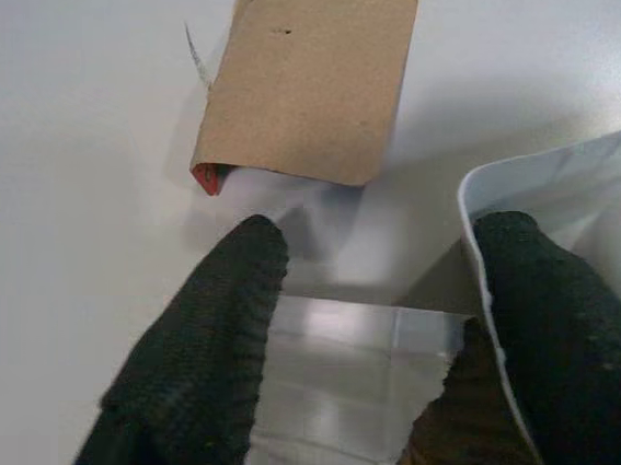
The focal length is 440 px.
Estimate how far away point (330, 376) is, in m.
0.095
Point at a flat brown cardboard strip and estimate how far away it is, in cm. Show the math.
Location: (311, 77)
Edge pixels: (223, 53), (400, 88)
Size in the image = sqrt((400 - 223)^2 + (88 - 53)^2) = 180 px
True size ≈ 5.1 cm
Depth = focal length * true size / size in the image = 440 * 5.1 / 180 = 12.5 cm
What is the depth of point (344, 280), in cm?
10.9
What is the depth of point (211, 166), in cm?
12.2
